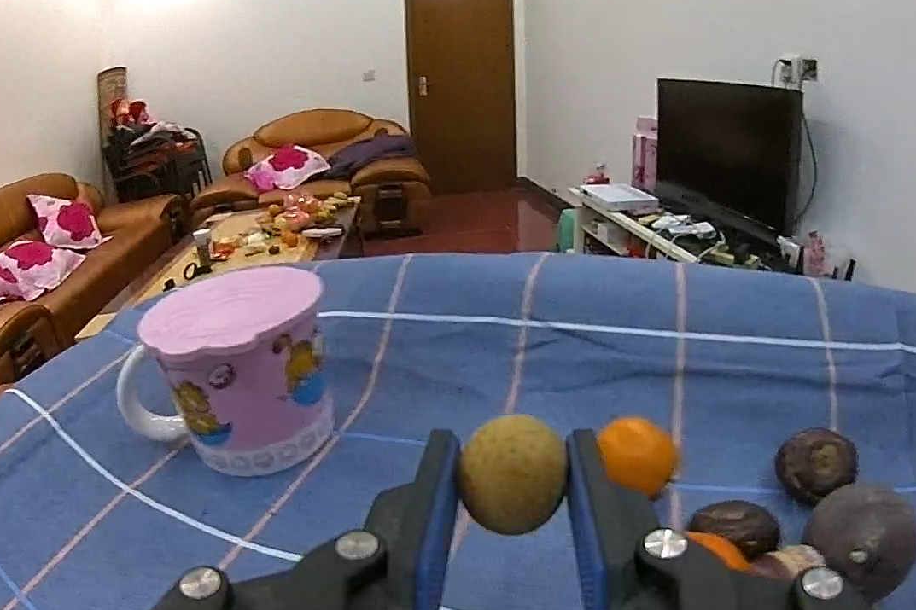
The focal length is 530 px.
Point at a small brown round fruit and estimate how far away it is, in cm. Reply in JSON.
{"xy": [513, 464], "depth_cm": 10.4}
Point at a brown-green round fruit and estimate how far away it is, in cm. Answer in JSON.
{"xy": [864, 530], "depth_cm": 14.2}
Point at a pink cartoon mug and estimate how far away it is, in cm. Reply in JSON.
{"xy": [233, 341], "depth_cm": 20.3}
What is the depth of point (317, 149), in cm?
340.4
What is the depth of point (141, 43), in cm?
302.4
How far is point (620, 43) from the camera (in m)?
2.467
